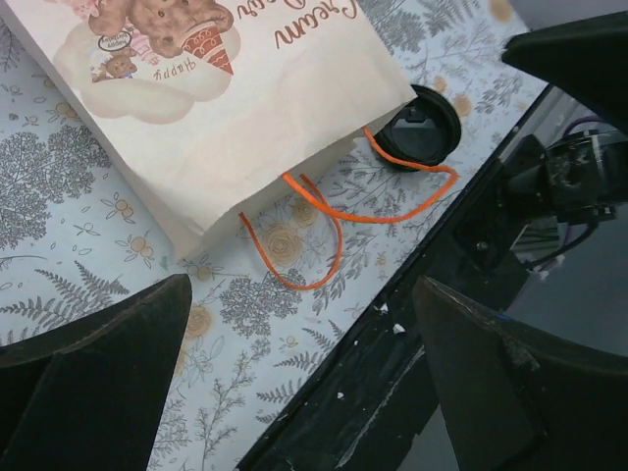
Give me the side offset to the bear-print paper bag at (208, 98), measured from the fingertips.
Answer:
Estimate: 6.0cm left.
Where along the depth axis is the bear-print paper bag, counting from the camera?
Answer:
I'd say 23.8cm.
